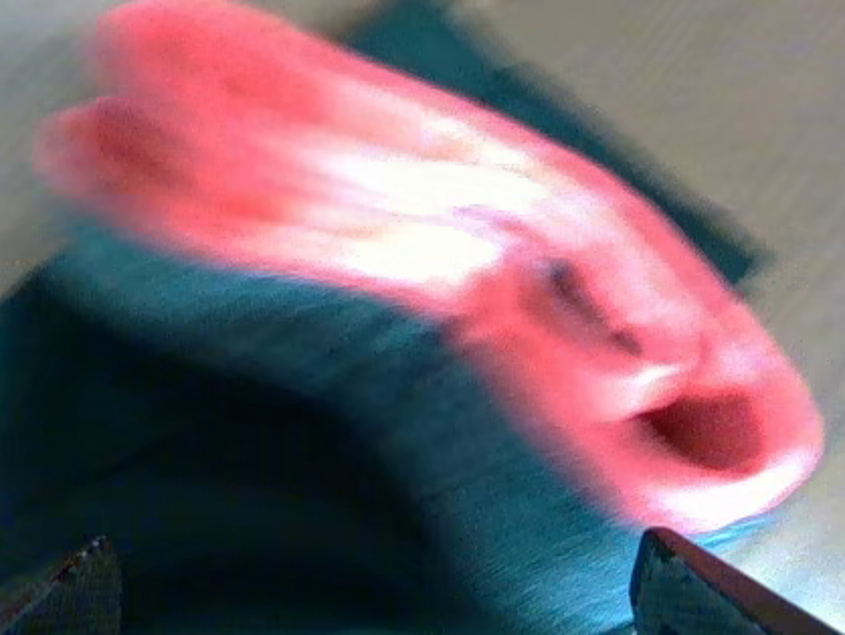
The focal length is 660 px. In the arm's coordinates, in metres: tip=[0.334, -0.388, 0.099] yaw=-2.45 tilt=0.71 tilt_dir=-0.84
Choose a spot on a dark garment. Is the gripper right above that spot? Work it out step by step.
Dark garment: at (231, 419)
Where the gripper would land: (368, 534)
Offset right in the picture: about -0.041 m
Offset up in the picture: about 0.033 m
Picture right, in the arm's axes = (cos(yaw), sin(yaw)) = (cos(-2.45), sin(-2.45)) = (-0.770, -0.638)
Picture up, in the arm's axes = (-sin(yaw), cos(yaw)) = (0.638, -0.770)
Move = offset right * picture right + offset up * picture up = -0.041 * (-0.770, -0.638) + 0.033 * (0.638, -0.770) = (0.053, 0.001) m
Goal = tip + move = (0.334, -0.388) + (0.053, 0.001) = (0.387, -0.387) m
Distance to move = sqrt(0.053^2 + 0.001^2) = 0.053 m
Lined up (within 0.02 m)? 0.053 >= 0.02, so no
